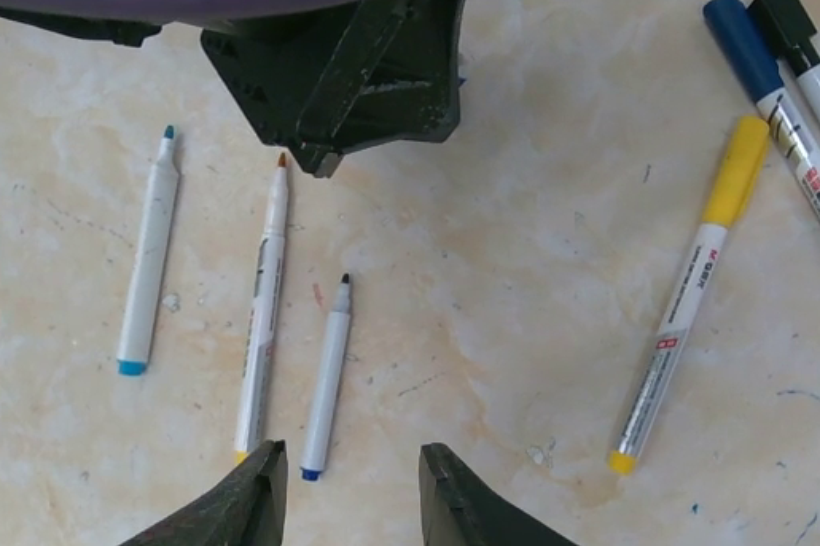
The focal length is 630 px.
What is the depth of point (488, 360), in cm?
25.5
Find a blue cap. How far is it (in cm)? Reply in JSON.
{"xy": [726, 18], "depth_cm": 23.1}
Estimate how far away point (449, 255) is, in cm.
25.8
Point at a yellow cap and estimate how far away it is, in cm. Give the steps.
Pixel: (747, 147)
Edges: (719, 223), (759, 118)
Size in pixels = √((759 − 719)² + (223 − 118)²) = 112 px
Physical size ≈ 4.1 cm
Depth = focal length × physical size / size in pixels = 630 × 4.1 / 112 = 23.1 cm
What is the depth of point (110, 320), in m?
0.284
